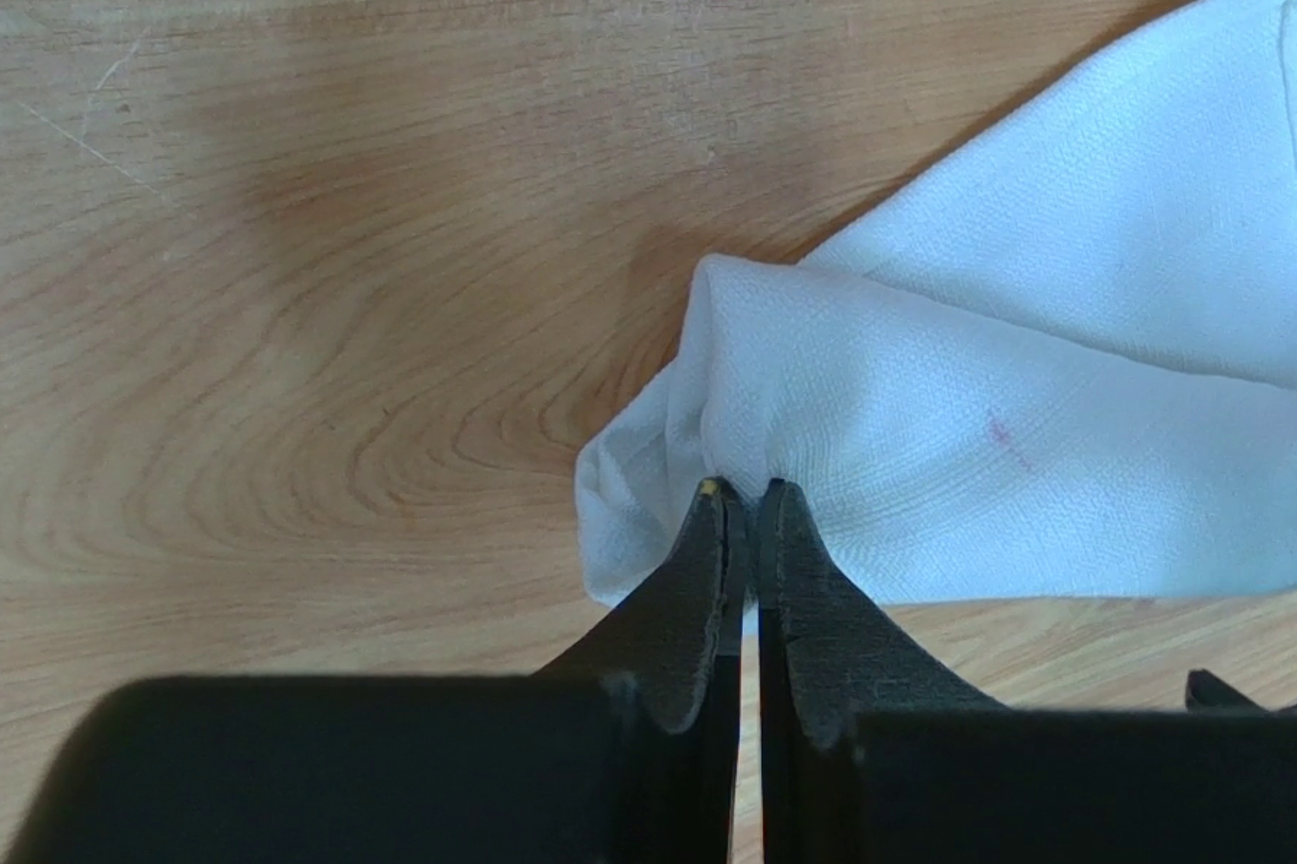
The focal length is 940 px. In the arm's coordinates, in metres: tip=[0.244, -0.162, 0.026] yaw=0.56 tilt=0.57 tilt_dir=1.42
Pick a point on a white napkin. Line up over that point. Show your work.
White napkin: at (1038, 463)
Where the gripper would land: (707, 442)
Offset right in the picture ≈ 0.049 m
Offset up in the picture ≈ 0.001 m
Picture right, in the arm's axes = (cos(yaw), sin(yaw)) = (cos(0.56), sin(0.56)) = (0.847, 0.531)
Picture up, in the arm's axes = (-sin(yaw), cos(yaw)) = (-0.531, 0.847)
Move = offset right × picture right + offset up × picture up = 0.049 × (0.847, 0.531) + 0.001 × (-0.531, 0.847) = (0.041, 0.027) m
New position = tip + move = (0.244, -0.162) + (0.041, 0.027) = (0.285, -0.135) m
Distance to move = √(0.041² + 0.027²) = 0.049 m
Lined up to begin with (within 0.02 m)? 0.049 ≥ 0.02, so no
